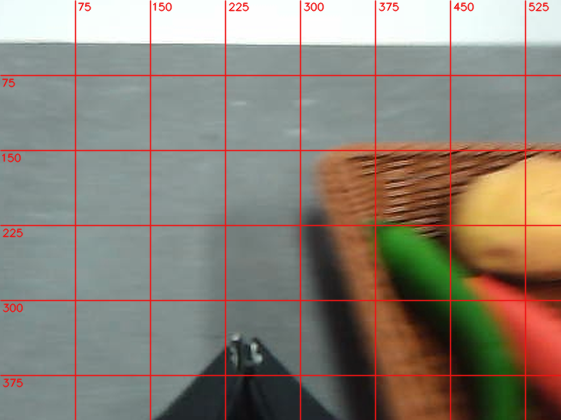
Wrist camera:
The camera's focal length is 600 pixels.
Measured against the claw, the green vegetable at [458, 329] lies right.
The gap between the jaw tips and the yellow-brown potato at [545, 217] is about 22.9 cm.
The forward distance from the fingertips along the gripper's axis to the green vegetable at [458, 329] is 13.0 cm.
